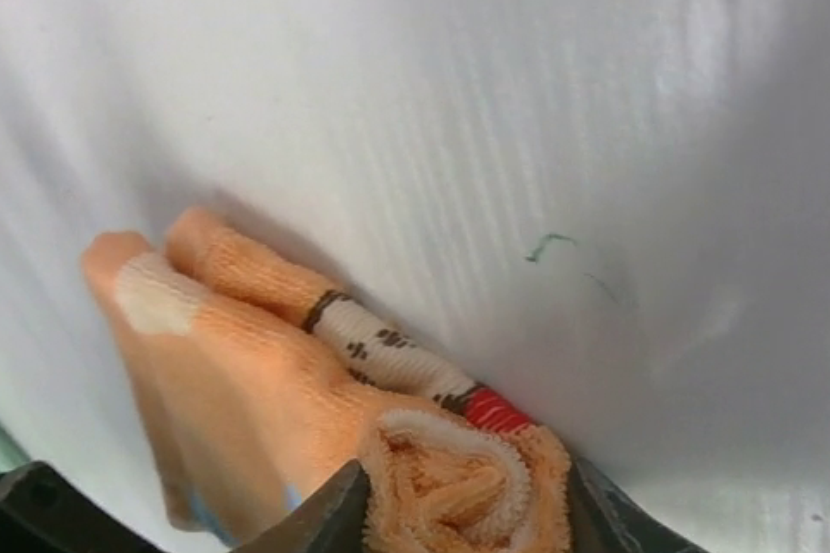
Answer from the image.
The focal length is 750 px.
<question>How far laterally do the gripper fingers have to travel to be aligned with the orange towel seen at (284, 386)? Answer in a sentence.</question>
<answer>The lateral move that lines the hand up with the orange towel is 3.8 cm left.</answer>
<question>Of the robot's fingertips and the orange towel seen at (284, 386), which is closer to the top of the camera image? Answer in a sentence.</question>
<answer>The orange towel seen at (284, 386) is nearer the top of the camera image than the robot's fingertips.</answer>
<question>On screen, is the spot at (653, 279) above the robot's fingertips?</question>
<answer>Yes.</answer>
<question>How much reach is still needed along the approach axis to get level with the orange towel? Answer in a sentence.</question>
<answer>Depth-wise, along the approach, the orange towel lies in front of the fingers by 1.5 cm.</answer>
